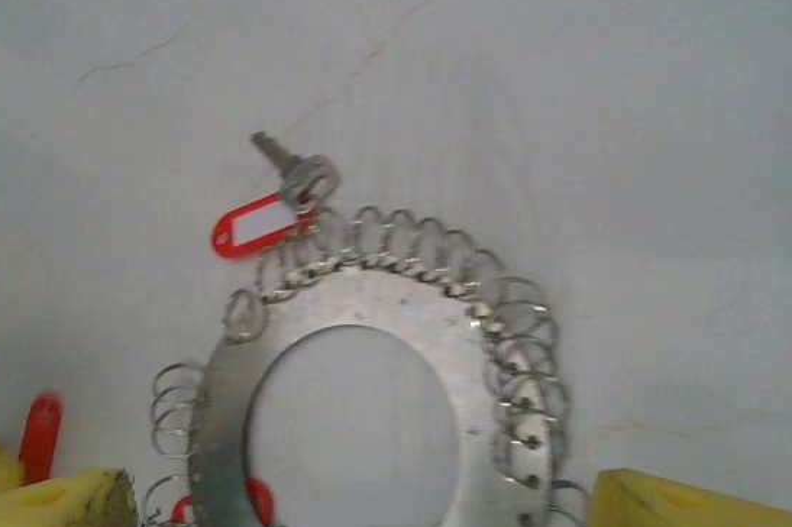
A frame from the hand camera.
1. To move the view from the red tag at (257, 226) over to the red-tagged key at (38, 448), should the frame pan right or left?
Left.
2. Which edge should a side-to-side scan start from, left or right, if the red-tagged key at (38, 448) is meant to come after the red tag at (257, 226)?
Right.
